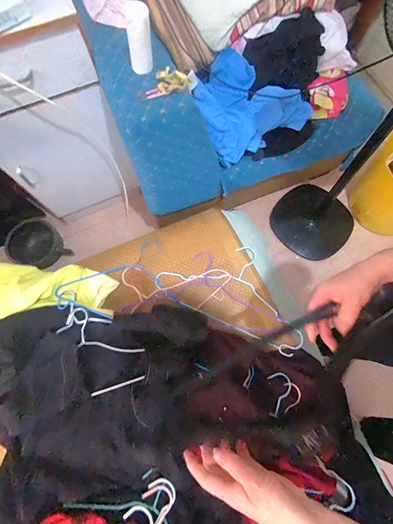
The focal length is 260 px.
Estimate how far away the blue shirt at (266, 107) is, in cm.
96.3
